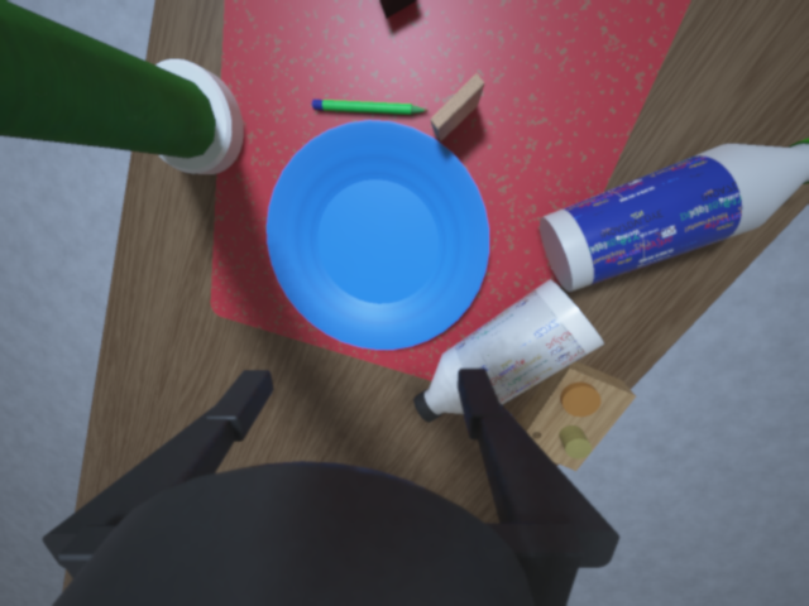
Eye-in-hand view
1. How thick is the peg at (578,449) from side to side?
24 millimetres
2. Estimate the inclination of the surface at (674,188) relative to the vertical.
49°
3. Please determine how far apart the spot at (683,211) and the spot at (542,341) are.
126 millimetres
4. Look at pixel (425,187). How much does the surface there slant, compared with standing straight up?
69°
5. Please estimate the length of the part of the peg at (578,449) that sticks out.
19 millimetres
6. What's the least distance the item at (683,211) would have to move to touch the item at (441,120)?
102 millimetres
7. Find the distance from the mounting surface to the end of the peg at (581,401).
7 millimetres
